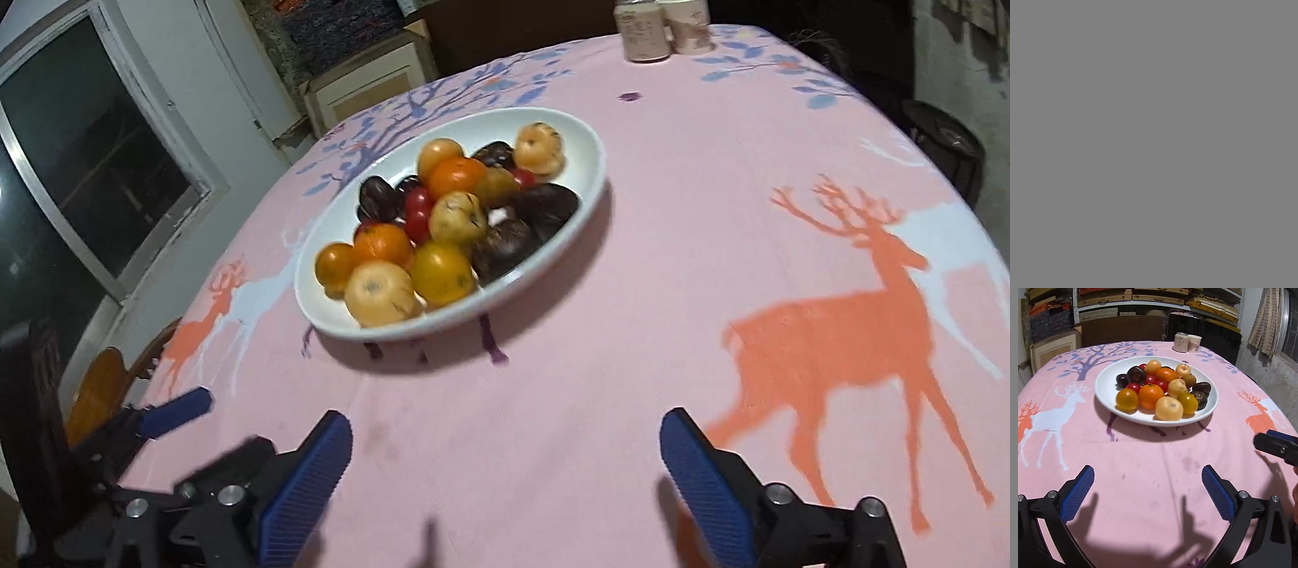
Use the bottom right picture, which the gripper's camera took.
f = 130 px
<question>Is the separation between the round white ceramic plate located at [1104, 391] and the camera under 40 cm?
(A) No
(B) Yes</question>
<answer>(B) Yes</answer>
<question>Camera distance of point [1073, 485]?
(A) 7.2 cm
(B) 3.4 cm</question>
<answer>(A) 7.2 cm</answer>
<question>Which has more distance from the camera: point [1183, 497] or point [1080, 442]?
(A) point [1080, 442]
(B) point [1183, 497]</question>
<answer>(A) point [1080, 442]</answer>
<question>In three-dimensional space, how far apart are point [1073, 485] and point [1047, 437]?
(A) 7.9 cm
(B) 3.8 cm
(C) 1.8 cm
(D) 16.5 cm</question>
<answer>(D) 16.5 cm</answer>
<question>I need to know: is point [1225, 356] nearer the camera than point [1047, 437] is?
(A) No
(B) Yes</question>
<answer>(A) No</answer>
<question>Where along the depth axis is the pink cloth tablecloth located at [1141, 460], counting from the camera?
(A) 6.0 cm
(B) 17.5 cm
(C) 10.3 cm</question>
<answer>(B) 17.5 cm</answer>
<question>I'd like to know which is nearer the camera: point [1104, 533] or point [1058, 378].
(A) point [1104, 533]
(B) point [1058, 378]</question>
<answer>(A) point [1104, 533]</answer>
